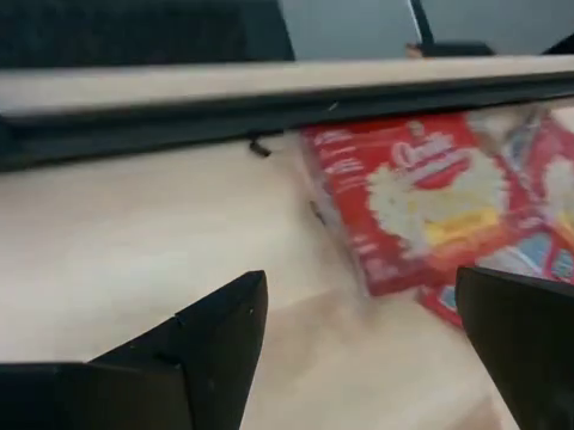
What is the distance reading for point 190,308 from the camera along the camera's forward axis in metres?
0.082

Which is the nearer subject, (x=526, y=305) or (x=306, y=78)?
(x=526, y=305)

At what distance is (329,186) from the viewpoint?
228 mm

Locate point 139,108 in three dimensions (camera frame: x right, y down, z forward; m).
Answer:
(-0.076, -0.055, 0.209)

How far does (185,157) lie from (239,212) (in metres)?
0.042

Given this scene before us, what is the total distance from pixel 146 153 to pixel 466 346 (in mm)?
239

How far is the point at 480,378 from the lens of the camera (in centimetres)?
25.4

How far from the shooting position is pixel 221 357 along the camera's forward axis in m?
0.076

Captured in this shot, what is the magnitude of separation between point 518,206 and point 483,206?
0.037 m

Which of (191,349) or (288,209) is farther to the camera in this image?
(288,209)

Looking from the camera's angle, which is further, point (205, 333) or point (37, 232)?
point (37, 232)

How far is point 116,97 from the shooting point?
20.7cm

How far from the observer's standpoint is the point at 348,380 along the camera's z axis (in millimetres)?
219

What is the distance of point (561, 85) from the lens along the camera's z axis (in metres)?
0.349

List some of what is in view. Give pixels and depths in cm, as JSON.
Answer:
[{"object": "dark rail", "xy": [297, 102], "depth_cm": 24.3}]

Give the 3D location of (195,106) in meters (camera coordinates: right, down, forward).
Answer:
(-0.050, -0.059, 0.218)

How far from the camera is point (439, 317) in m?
0.254
